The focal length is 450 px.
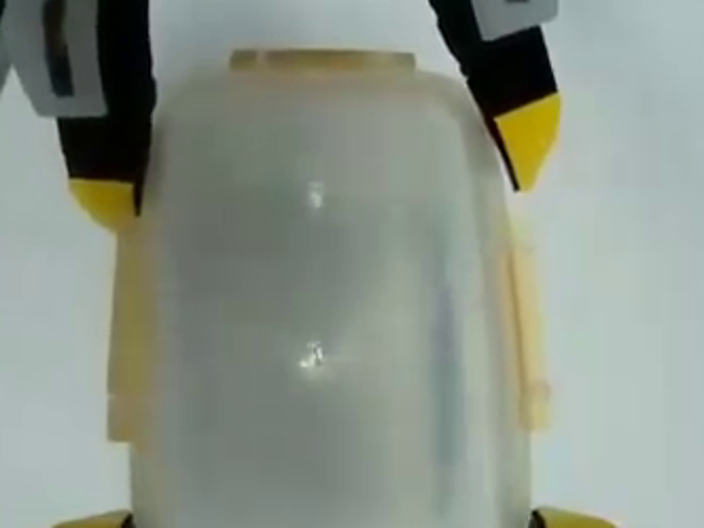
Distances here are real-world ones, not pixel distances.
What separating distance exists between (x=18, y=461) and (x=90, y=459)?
1.65 inches

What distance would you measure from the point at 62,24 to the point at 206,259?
9.1 cm

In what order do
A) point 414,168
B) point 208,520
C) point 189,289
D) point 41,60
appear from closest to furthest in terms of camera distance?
1. point 41,60
2. point 208,520
3. point 189,289
4. point 414,168

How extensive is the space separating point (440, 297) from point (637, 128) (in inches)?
8.13

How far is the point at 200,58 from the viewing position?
220 millimetres

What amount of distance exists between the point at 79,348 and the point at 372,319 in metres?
0.13

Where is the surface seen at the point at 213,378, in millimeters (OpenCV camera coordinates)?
(-45, 37, 137)

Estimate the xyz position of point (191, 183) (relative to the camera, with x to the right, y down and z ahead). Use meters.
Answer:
(-0.057, -0.030, 0.152)

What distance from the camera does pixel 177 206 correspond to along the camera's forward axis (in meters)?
0.15

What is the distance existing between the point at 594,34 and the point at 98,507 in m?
0.41

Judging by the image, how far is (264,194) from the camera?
0.15 meters

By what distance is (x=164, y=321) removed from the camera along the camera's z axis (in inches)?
5.47

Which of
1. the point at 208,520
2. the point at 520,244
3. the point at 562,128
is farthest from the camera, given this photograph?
the point at 562,128

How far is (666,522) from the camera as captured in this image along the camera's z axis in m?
0.17

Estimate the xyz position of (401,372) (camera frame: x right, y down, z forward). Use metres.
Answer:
(0.016, 0.035, 0.143)

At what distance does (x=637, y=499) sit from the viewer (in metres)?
0.17

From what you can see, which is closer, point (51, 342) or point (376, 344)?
point (376, 344)

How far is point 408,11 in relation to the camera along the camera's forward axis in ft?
0.81

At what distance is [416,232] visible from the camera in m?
0.16

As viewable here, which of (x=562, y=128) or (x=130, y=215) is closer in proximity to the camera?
(x=130, y=215)

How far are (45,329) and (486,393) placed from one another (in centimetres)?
18.8

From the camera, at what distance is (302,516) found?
0.12 m

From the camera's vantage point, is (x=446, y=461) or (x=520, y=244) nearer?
(x=446, y=461)
